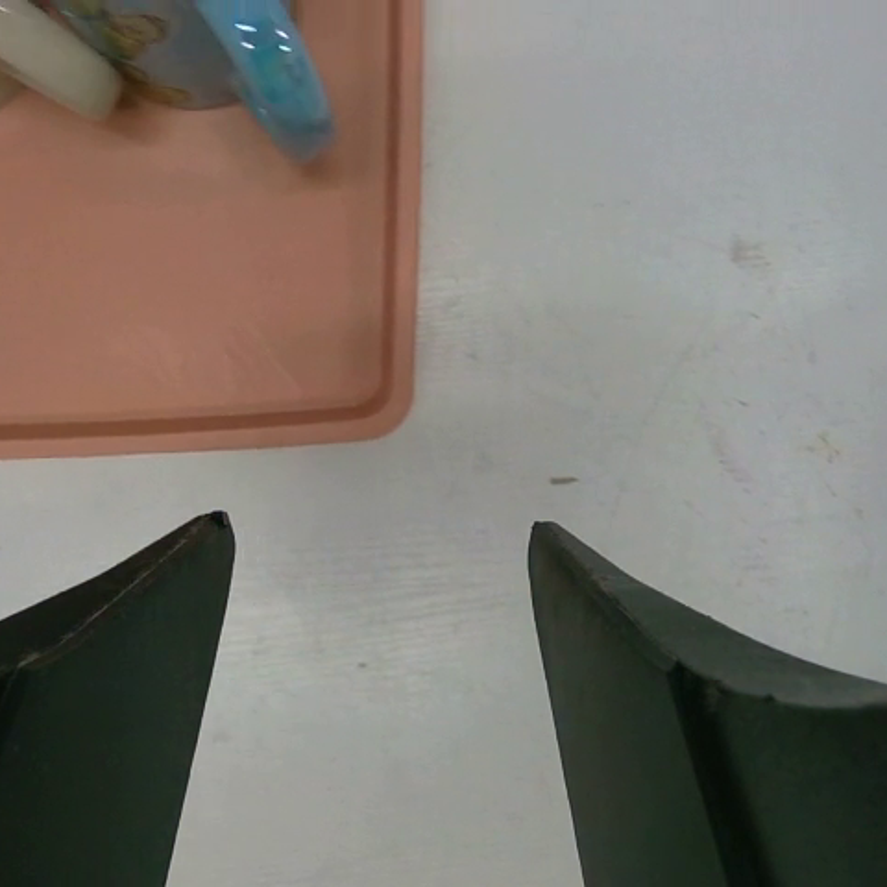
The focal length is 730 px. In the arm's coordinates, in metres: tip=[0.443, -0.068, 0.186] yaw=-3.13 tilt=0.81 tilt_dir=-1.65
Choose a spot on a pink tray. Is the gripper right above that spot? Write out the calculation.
Pink tray: at (91, 296)
Spot straight below the gripper: (359, 458)
Offset right in the picture ≈ -0.108 m
Offset up in the picture ≈ 0.067 m
Picture right, in the arm's axes = (cos(yaw), sin(yaw)) = (cos(-3.13), sin(-3.13)) = (-1.000, -0.012)
Picture up, in the arm's axes = (-sin(yaw), cos(yaw)) = (0.012, -1.000)
Move = offset right × picture right + offset up × picture up = -0.108 × (-1.000, -0.012) + 0.067 × (0.012, -1.000) = (0.109, -0.066) m
New position = tip + move = (0.443, -0.068) + (0.109, -0.066) = (0.552, -0.134) m
Distance to move = √(0.109² + (-0.066)²) = 0.127 m
Lined up (within 0.02 m)? 0.127 ≥ 0.02, so no
